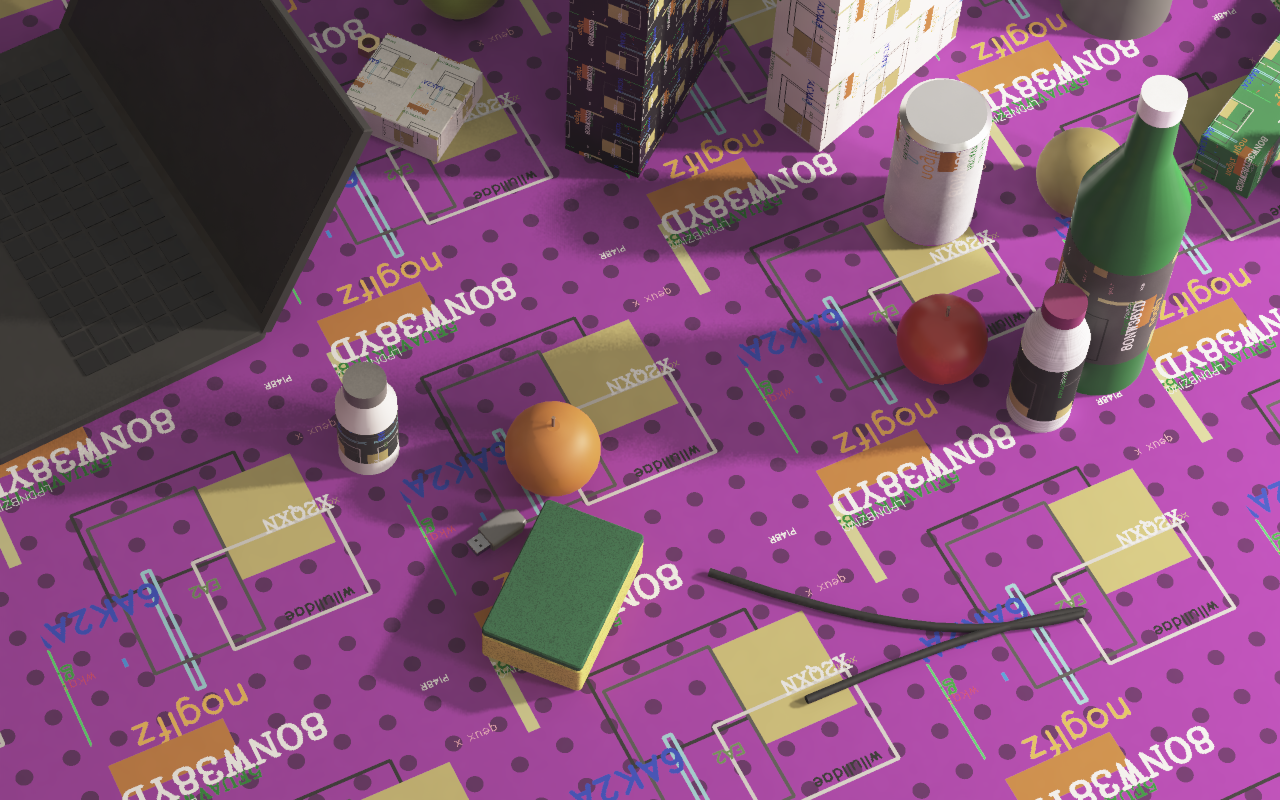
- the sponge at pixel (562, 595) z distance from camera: 2.17 m
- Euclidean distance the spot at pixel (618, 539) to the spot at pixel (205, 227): 0.40 m
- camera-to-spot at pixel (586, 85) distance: 2.34 m
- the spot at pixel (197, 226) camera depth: 2.34 m
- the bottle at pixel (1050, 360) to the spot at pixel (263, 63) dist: 0.58 m
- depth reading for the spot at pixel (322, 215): 2.23 m
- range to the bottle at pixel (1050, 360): 2.21 m
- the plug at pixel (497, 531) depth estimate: 2.22 m
